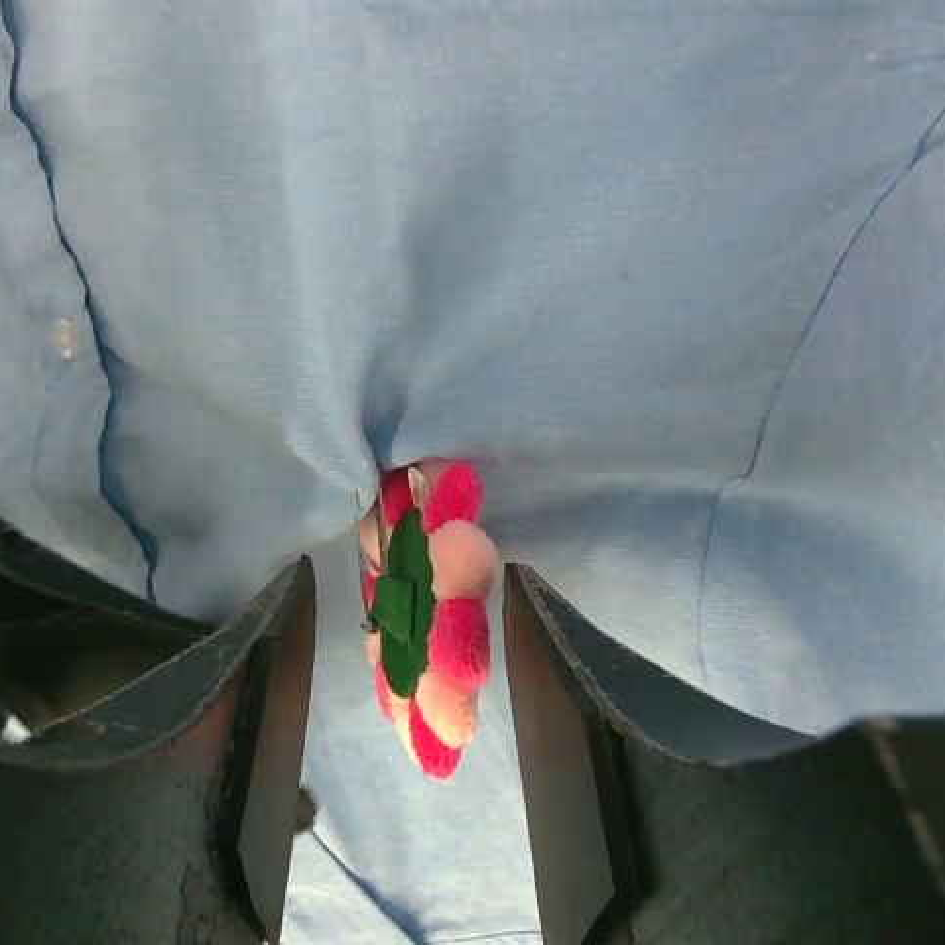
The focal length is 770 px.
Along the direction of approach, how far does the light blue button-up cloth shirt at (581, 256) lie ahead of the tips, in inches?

about 1.9 in

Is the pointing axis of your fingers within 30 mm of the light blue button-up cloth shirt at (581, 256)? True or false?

false

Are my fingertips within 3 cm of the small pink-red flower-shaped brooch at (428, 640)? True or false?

true

